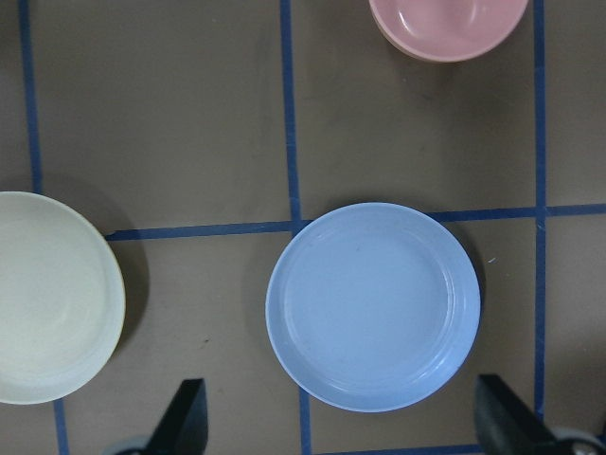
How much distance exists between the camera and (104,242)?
15.53 inches

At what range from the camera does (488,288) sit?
43.4cm

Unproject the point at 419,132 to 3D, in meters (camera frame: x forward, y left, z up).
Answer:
(0.420, -0.110, 0.091)

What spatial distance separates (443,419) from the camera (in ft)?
1.46

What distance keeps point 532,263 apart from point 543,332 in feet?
0.23

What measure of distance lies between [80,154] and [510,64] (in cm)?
41.8

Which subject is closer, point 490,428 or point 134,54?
point 490,428

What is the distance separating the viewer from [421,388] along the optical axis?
0.43 meters

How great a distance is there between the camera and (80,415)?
443 millimetres

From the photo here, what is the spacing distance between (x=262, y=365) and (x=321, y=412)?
77 mm

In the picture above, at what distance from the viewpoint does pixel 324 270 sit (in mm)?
426

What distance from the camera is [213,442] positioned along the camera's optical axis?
446 mm

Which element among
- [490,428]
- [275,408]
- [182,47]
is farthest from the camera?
[275,408]

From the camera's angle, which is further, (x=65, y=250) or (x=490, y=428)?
(x=65, y=250)

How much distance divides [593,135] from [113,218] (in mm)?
469

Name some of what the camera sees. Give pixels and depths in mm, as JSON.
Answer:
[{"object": "light blue plate", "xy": [371, 305], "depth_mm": 432}, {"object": "cream-white plate", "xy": [52, 300], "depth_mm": 425}]

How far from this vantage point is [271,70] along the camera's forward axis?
0.41 meters

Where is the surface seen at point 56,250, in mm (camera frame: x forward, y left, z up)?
(420, 237, -22)
